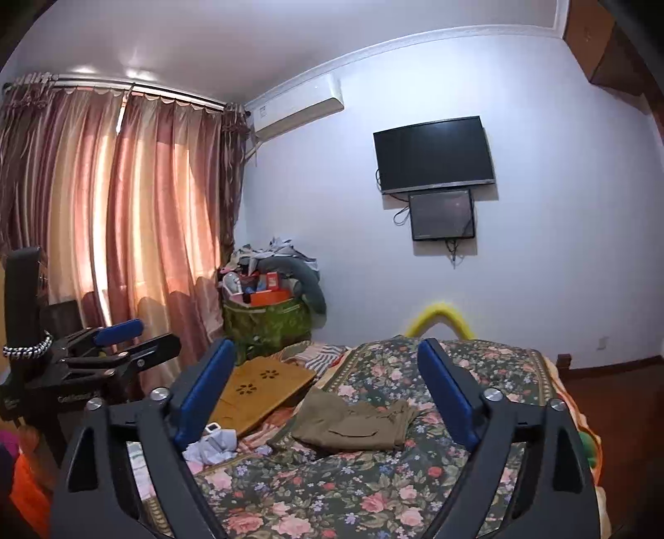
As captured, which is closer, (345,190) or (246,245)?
(345,190)

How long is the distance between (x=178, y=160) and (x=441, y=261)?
6.988 feet

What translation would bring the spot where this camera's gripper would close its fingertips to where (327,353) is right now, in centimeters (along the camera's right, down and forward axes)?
(1.2, 34.4, 107.6)

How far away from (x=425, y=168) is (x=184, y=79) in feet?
6.706

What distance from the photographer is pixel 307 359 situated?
3.785ft

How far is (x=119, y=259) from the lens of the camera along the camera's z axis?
50.72 inches

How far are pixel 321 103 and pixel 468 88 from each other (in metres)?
1.078

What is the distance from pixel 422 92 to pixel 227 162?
1.728 m

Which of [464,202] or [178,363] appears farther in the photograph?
[178,363]

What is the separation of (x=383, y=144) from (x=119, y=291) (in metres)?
1.986

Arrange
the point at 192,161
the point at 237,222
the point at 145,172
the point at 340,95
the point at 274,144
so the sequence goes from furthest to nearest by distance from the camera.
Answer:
1. the point at 237,222
2. the point at 274,144
3. the point at 192,161
4. the point at 340,95
5. the point at 145,172

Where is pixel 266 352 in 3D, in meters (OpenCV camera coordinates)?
(-0.434, 0.570, 1.810)

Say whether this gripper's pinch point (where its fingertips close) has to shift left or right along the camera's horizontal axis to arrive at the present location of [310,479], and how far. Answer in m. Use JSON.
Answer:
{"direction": "left", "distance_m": 0.028}

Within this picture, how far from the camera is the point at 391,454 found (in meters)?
0.411

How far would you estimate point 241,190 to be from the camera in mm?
2240

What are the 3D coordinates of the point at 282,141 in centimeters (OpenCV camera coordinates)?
(-36.8, -117.1, 201.0)

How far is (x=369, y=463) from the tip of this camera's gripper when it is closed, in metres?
0.439

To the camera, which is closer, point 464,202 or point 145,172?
point 464,202

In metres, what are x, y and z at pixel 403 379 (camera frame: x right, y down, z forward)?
(0.260, 0.348, 0.775)

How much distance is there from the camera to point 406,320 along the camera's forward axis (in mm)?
1665

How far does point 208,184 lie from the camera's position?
1.958 m

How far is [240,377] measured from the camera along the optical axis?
0.950 m

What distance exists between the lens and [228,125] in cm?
202.8

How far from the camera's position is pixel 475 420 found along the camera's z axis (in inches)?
3.07

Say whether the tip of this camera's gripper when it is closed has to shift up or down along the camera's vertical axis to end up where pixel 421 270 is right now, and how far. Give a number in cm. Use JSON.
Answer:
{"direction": "up", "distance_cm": 7.0}

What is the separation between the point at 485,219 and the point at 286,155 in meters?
1.624

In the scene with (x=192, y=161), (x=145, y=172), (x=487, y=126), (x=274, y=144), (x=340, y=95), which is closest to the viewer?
(x=487, y=126)
